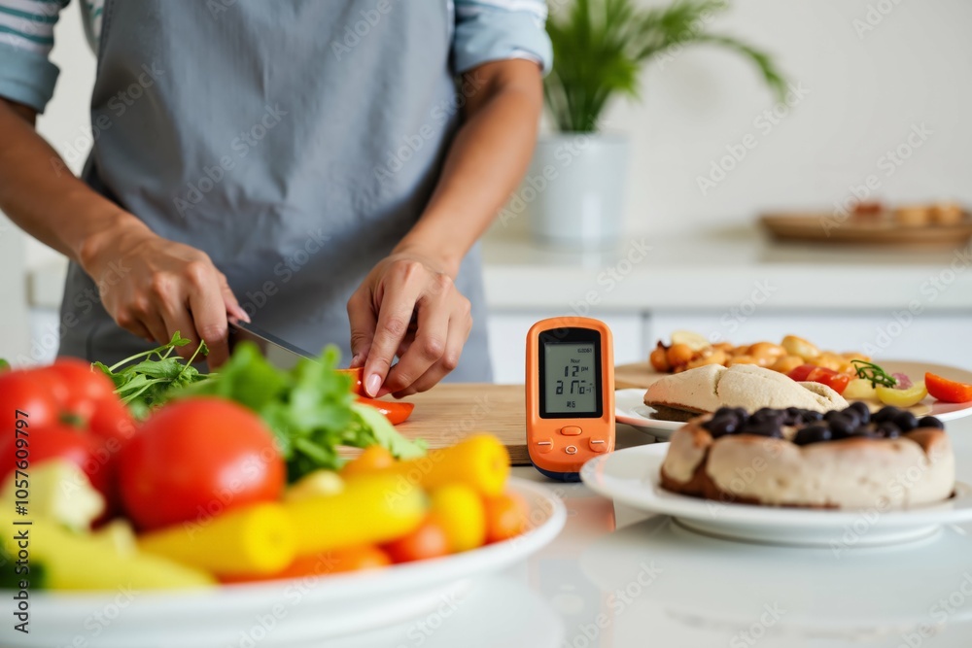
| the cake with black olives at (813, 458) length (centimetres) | 15.9 |
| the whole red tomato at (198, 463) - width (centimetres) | 7.3 |
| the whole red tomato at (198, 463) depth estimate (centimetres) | 73.7 |
